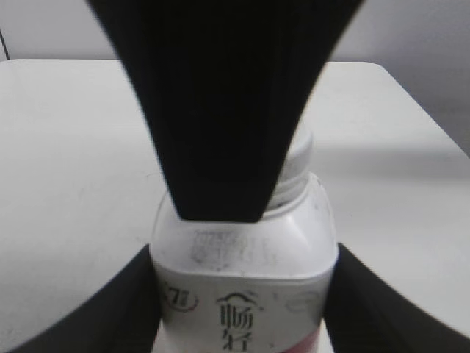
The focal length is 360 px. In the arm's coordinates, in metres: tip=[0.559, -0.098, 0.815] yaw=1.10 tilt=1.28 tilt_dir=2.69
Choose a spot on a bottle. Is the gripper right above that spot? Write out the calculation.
Bottle: at (242, 273)
Spot straight below the gripper: (243, 271)
Error right in the image ≈ 0.000 m
Error up in the image ≈ -0.016 m
Image right, in the arm's axes = (cos(yaw), sin(yaw)) = (cos(1.10), sin(1.10)) = (0.454, 0.891)
Image up, in the arm's axes = (-sin(yaw), cos(yaw)) = (-0.891, 0.454)
Move = error right · image right + error up · image up = 0.000 · (0.454, 0.891) + (-0.016) · (-0.891, 0.454) = (0.014, -0.007) m
Target = tip + move = (0.559, -0.098) + (0.014, -0.007) = (0.573, -0.105) m
Length of the move = √(0.014² + (-0.007)²) = 0.016 m
Lined up (within 0.02 m)? 0.016 < 0.02, so yes
